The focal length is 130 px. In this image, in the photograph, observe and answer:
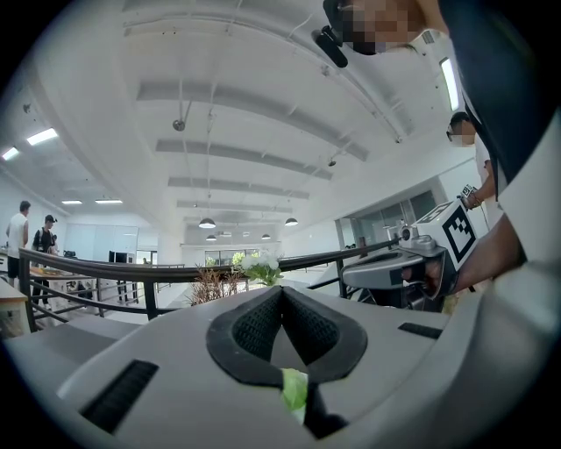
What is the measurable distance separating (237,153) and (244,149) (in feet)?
0.712

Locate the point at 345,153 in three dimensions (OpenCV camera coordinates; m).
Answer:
(1.839, -1.954, 3.259)

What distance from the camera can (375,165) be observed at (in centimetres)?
359.1

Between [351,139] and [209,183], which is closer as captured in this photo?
[351,139]

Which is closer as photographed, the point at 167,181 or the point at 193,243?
the point at 167,181

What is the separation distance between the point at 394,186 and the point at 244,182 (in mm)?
5013

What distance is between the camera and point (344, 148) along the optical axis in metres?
3.013

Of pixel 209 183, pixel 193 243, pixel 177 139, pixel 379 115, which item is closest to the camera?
pixel 379 115

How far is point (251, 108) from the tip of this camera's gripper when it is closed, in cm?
289.5

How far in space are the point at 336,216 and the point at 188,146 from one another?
17.486 feet

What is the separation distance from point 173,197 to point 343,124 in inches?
248.30

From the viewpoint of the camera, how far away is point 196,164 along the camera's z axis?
3351 mm

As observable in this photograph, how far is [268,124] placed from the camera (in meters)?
2.604

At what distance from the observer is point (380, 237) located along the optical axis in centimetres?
505.4

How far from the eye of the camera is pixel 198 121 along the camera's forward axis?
2.136 metres

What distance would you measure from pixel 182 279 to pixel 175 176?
462.6 cm

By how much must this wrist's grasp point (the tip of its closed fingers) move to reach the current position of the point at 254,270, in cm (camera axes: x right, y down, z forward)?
(-11.4, 14.5, 40.6)

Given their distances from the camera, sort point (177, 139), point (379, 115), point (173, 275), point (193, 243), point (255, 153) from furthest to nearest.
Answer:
point (193, 243) > point (255, 153) > point (177, 139) > point (379, 115) > point (173, 275)

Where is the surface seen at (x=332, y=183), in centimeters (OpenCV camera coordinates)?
(215.7, -159.6, 514.7)

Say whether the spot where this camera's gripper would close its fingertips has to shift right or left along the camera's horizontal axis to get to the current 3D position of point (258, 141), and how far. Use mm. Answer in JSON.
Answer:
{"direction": "left", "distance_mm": 585}

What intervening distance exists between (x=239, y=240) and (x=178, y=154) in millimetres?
4769

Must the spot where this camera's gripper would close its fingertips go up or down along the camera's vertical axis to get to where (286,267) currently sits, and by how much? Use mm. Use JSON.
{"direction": "down", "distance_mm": 249}

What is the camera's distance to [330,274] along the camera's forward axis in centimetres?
313.2

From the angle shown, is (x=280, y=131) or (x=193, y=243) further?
(x=193, y=243)

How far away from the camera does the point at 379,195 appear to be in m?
3.580

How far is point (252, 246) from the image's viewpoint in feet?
22.320

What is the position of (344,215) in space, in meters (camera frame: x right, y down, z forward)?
(2.451, -0.262, 4.735)
